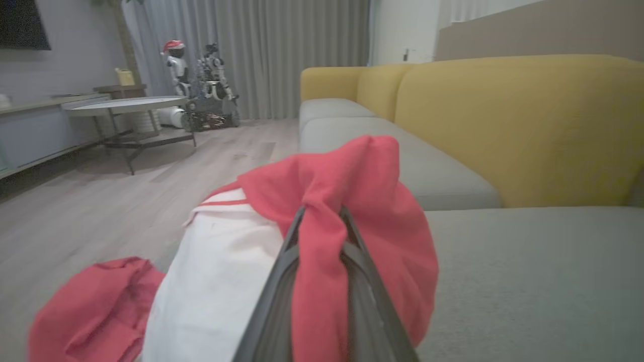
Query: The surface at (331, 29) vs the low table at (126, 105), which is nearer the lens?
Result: the low table at (126, 105)
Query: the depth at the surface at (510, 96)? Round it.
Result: 68 cm
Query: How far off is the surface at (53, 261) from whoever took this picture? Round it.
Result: 90 cm
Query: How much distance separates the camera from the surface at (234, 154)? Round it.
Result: 208 cm
